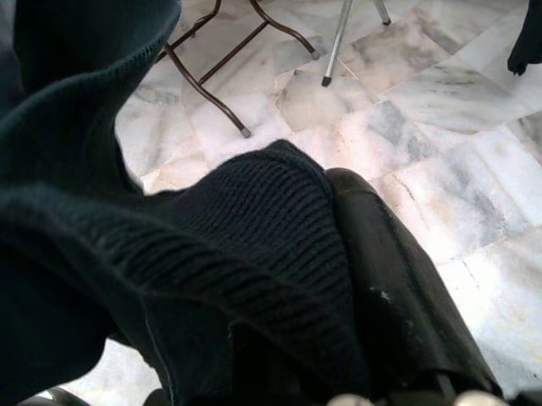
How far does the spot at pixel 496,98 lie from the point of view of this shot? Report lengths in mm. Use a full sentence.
The z-distance from the camera to the spot at pixel 496,98 is 972 millimetres.
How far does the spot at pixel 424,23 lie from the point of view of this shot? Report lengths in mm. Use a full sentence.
The z-distance from the camera to the spot at pixel 424,23 is 1210 millimetres.
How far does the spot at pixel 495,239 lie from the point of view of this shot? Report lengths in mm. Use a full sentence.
The z-distance from the camera to the spot at pixel 495,239 is 769 millimetres.
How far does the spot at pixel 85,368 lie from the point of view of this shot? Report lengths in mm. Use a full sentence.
The z-distance from the camera to the spot at pixel 85,368 is 148 millimetres.
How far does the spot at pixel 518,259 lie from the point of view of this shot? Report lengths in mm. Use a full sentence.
The z-distance from the camera to the spot at pixel 518,259 is 740 millimetres.
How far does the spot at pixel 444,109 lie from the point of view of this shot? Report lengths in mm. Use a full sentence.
The z-distance from the camera to the spot at pixel 444,109 is 981 millimetres.
